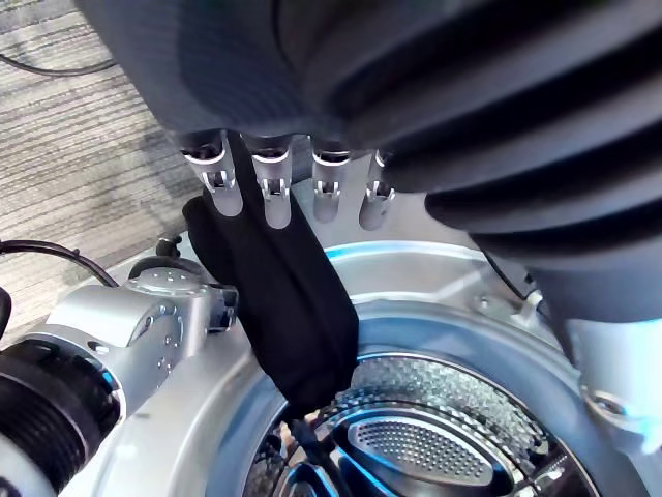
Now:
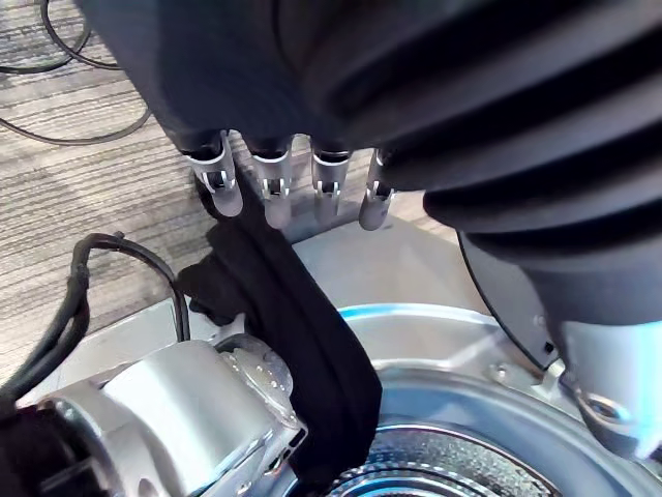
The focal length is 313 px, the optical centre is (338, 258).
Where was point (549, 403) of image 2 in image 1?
[527, 330]
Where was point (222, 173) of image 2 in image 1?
on the gripper
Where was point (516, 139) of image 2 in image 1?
on the gripper
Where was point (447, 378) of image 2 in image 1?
[431, 309]
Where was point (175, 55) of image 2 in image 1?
on the gripper
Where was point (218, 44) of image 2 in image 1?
on the gripper
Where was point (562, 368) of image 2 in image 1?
[541, 300]
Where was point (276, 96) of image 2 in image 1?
on the gripper
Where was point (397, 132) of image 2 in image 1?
on the gripper
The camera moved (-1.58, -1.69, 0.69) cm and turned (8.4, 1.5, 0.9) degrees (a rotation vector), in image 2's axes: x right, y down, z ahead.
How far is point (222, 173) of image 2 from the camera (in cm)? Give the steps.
Match in image 1: it moves with the camera, so can't triangulate
Depth by eye ≈ 13.7 cm
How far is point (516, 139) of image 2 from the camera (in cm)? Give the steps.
Match in image 1: it moves with the camera, so can't triangulate
Depth by eye ≈ 4.4 cm
